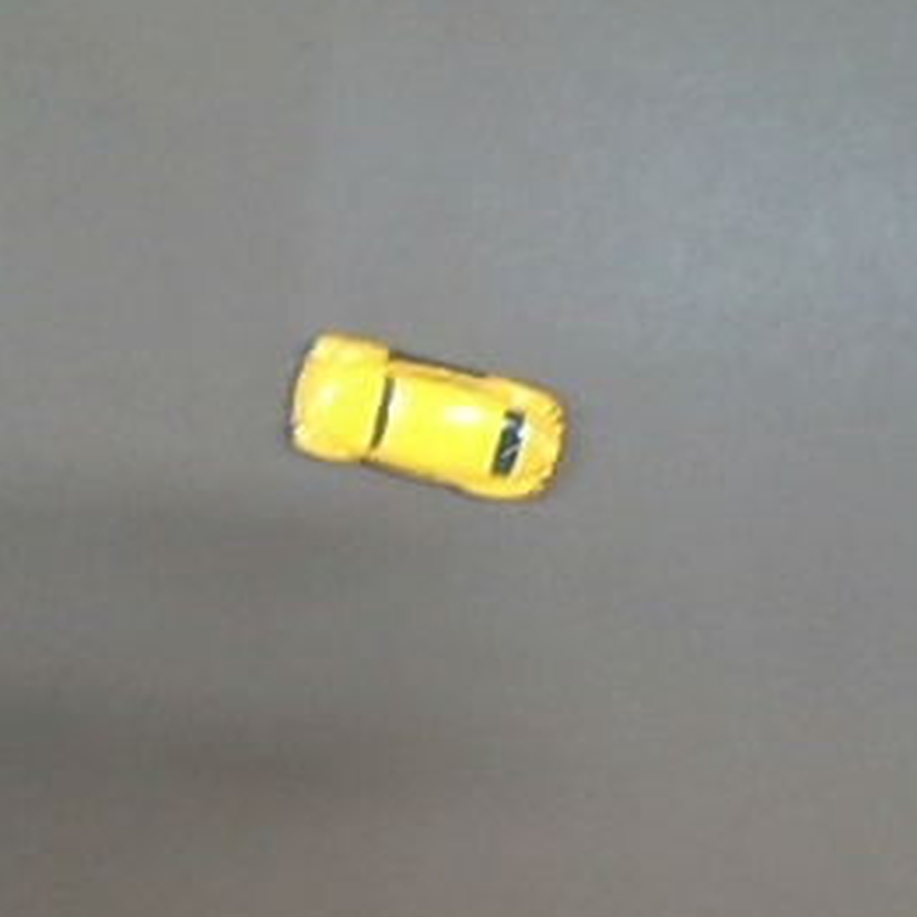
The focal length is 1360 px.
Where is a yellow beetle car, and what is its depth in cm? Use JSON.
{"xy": [481, 435], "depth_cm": 51.7}
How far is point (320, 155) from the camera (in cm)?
52.8
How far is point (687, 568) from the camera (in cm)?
55.9
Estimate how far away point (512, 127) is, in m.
0.525
